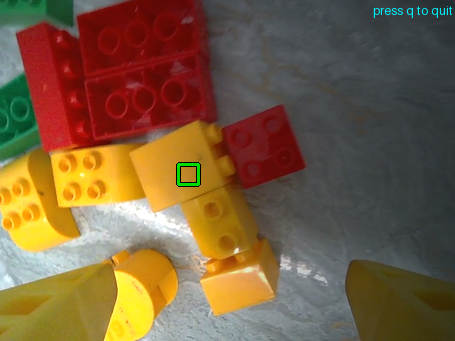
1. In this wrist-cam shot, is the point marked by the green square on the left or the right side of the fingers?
left
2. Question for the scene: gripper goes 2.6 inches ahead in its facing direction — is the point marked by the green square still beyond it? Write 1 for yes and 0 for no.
0
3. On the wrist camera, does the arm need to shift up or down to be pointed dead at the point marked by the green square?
up
